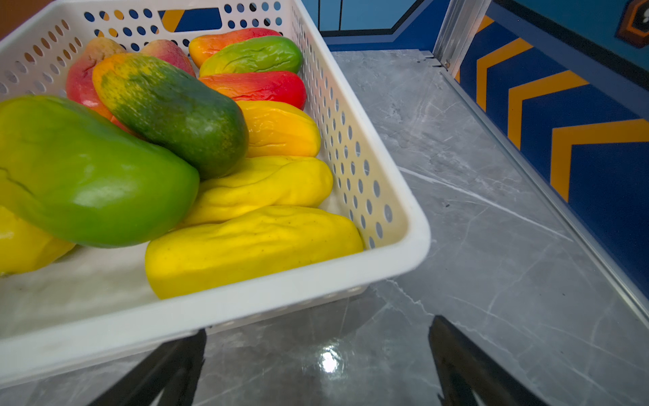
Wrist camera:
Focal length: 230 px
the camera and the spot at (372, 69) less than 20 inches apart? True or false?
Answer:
True.
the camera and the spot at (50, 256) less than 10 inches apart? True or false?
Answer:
True.
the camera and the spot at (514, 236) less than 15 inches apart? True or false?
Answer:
True.
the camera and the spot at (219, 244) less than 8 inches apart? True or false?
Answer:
True.
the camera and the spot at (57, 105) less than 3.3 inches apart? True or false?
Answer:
False.
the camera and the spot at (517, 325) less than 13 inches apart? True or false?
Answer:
True.
